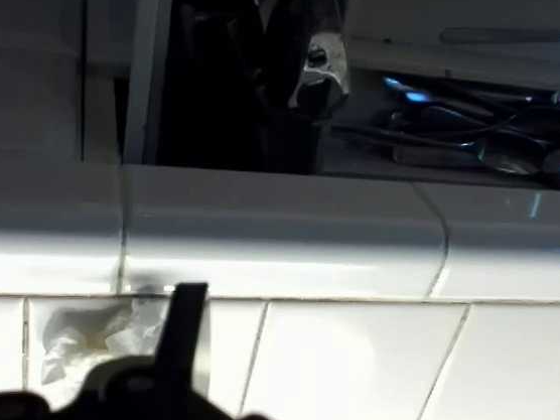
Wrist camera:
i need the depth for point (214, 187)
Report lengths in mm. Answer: It's about 351 millimetres away.
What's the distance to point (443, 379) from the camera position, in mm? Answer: Looks like 417 millimetres.
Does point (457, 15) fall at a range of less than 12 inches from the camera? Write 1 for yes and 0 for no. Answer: 0
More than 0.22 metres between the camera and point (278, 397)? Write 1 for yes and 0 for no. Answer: 1
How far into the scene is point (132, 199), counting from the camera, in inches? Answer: It's about 13.0 inches away.
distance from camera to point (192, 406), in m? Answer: Somewhere near 0.110 metres.
